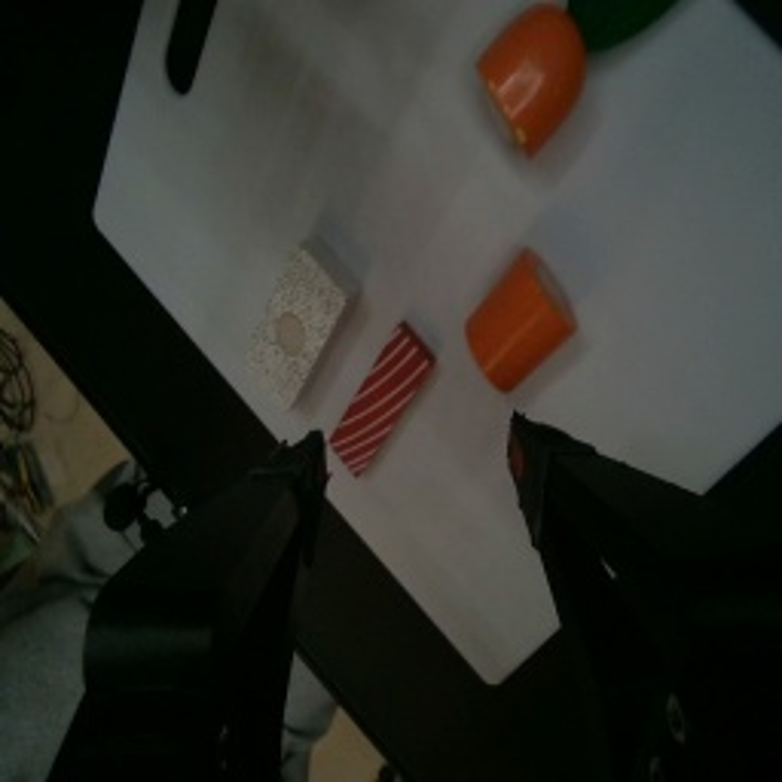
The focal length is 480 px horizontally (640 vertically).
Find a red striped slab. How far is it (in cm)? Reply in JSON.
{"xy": [404, 361], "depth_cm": 27.1}
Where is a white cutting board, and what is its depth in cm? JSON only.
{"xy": [368, 126], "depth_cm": 25.9}
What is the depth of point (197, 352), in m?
0.341
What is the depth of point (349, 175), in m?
0.269
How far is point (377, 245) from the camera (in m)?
0.273
